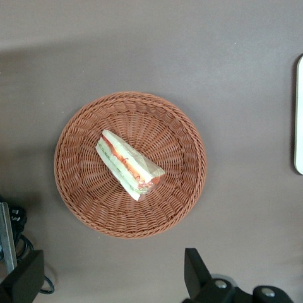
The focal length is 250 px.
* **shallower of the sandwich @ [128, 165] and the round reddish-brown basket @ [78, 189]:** the sandwich
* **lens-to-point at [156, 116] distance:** 49 centimetres
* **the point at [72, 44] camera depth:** 47 centimetres
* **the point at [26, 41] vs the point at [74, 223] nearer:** the point at [26, 41]
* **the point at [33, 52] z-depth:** 47 centimetres
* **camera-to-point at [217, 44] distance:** 49 centimetres
